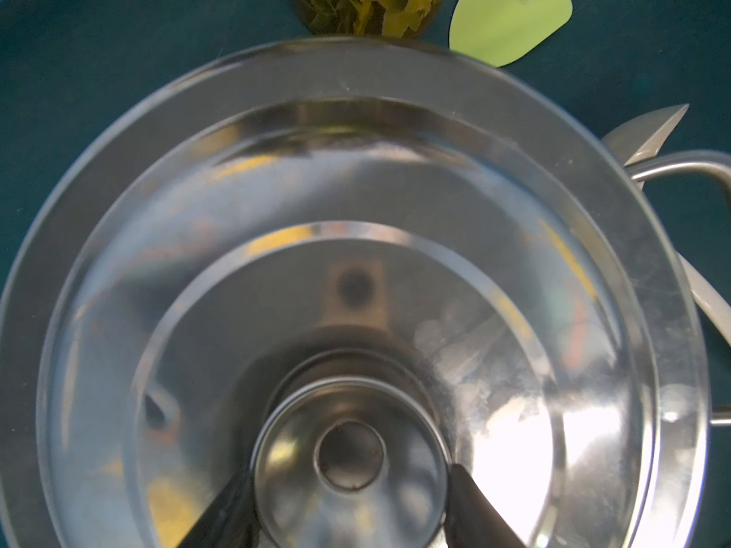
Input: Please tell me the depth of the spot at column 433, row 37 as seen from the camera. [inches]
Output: About 11.0 inches.
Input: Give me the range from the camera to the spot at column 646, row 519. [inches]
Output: 4.4 inches.
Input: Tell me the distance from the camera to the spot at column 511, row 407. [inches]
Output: It's roughly 4.5 inches from the lens.
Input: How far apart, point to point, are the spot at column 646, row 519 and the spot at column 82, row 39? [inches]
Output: They're about 19.2 inches apart.
